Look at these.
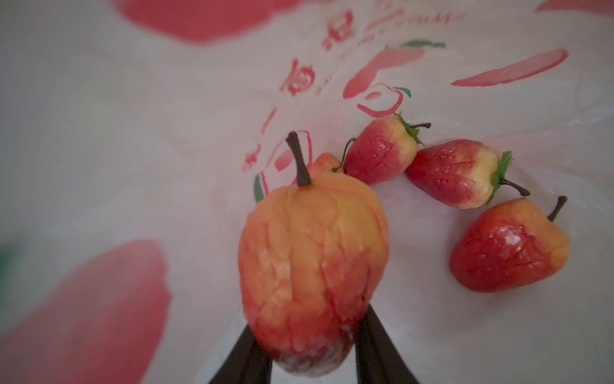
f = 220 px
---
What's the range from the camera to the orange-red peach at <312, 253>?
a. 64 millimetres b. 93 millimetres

a

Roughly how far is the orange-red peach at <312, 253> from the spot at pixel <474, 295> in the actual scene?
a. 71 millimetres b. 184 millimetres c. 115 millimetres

b

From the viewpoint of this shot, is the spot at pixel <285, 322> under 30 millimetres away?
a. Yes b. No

b

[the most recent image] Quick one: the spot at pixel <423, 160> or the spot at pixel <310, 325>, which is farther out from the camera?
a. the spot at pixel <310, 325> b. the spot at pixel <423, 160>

b

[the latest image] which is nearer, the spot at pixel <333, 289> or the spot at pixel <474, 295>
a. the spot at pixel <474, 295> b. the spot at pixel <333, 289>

b

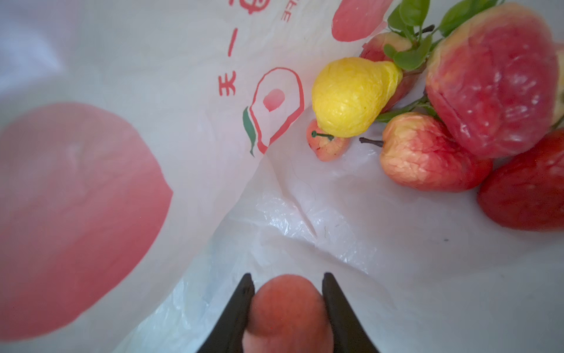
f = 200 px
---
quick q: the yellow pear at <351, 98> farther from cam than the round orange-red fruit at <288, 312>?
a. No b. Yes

b

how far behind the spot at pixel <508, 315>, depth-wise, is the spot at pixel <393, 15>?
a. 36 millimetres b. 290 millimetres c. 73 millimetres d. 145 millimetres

a

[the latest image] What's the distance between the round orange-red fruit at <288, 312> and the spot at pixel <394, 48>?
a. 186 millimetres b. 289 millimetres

a

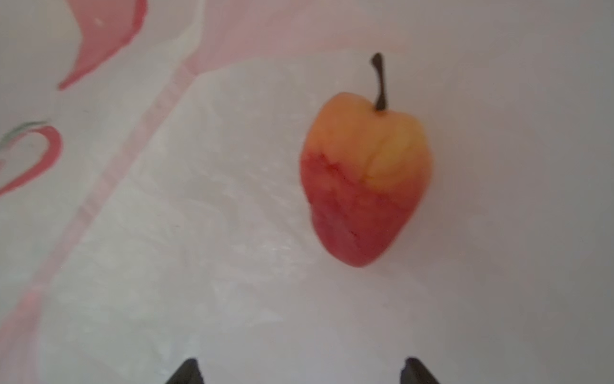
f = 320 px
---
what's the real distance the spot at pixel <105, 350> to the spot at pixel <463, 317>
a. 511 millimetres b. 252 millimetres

b

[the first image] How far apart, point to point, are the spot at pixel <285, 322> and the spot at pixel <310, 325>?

7 millimetres

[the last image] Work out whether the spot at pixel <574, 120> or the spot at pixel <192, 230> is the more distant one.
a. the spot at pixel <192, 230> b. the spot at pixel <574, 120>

a

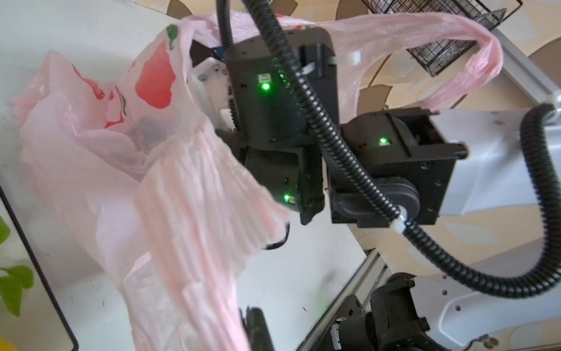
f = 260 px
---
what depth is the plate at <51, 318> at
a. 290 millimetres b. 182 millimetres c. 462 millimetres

b

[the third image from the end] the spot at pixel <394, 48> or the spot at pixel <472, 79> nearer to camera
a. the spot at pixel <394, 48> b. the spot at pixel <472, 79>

b

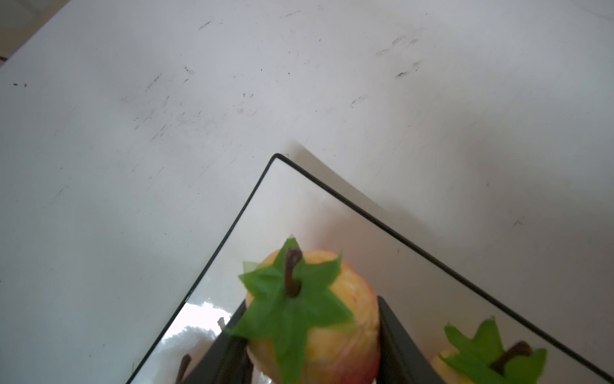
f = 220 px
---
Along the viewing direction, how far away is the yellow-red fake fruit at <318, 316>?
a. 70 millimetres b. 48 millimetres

a

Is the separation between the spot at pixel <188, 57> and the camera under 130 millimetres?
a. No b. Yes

a

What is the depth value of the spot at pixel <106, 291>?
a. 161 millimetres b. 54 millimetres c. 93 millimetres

a

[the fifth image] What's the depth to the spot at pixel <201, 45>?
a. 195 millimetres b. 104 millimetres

a

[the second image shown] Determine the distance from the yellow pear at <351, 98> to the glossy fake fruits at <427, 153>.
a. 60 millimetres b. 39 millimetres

a

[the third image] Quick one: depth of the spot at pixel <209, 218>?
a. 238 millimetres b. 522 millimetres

a

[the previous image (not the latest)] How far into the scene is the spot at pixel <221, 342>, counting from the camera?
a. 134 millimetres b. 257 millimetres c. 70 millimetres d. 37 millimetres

c

